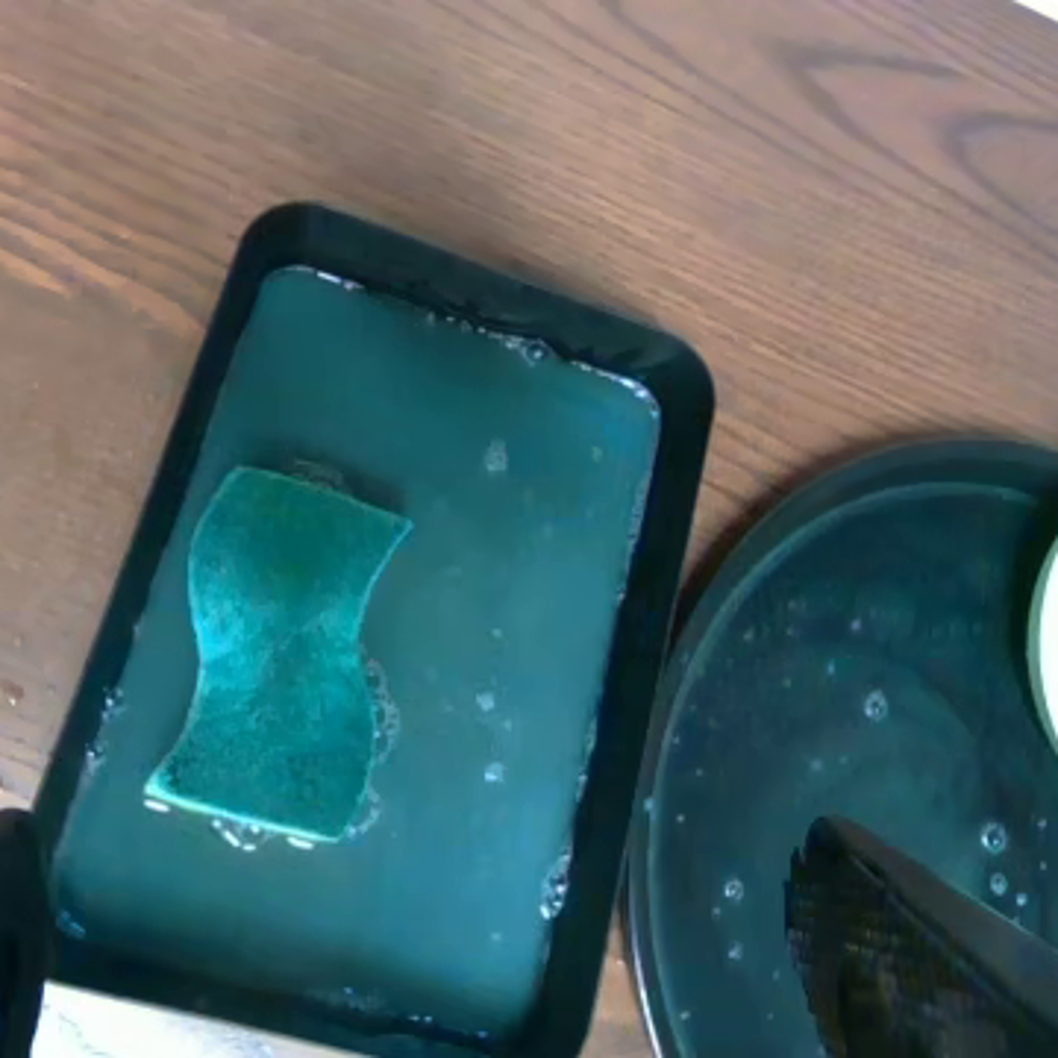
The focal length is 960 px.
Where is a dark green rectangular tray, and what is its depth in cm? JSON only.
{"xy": [501, 589], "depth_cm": 36.6}
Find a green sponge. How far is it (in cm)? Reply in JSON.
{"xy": [283, 653], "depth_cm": 31.9}
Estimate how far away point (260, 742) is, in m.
0.31
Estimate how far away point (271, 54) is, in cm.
40.0
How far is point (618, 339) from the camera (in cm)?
38.0
